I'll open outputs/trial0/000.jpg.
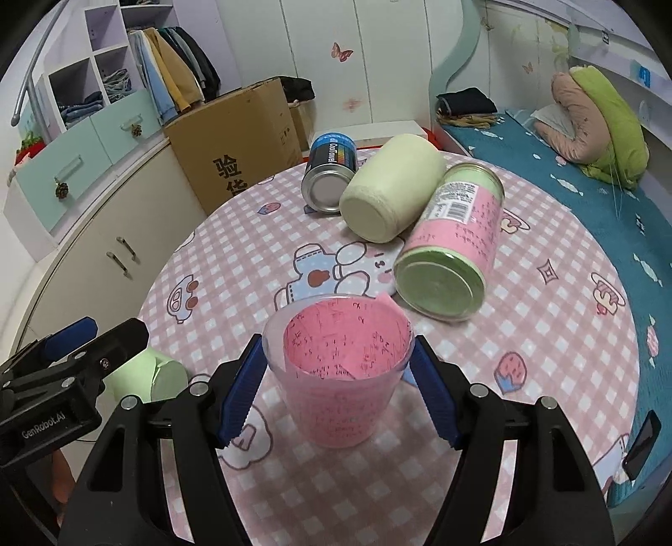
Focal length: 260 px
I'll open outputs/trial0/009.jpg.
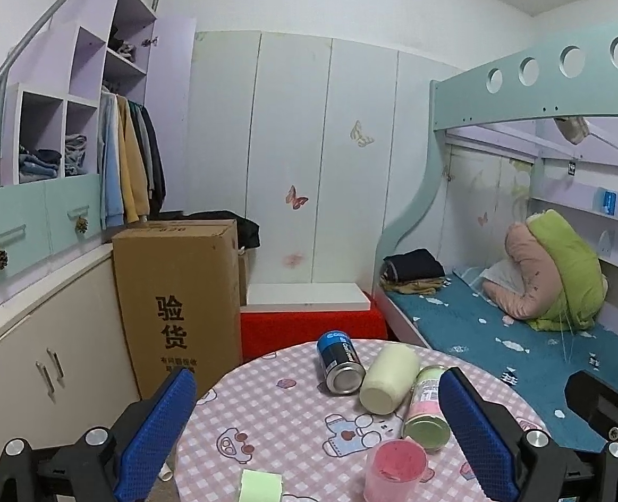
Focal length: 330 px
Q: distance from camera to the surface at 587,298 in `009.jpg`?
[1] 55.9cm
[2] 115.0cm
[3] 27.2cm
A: 2
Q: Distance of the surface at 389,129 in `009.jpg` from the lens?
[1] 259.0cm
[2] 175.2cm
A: 2
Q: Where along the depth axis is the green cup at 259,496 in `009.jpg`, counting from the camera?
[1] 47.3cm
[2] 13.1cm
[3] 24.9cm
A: 3
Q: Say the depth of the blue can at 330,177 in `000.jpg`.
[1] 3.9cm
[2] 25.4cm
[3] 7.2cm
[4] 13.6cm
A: 2
